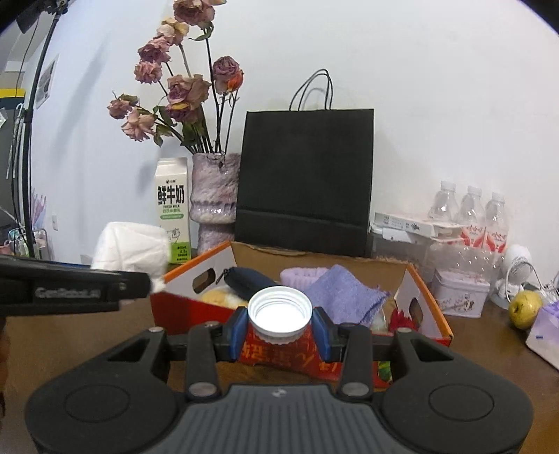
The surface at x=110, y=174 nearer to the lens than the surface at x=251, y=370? no
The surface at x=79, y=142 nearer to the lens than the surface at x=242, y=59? no
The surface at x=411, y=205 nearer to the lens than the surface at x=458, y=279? no
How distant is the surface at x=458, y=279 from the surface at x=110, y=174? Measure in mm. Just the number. 1079
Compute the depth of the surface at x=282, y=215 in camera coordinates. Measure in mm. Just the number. 468
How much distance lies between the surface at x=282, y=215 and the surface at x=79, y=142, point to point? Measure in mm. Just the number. 1089
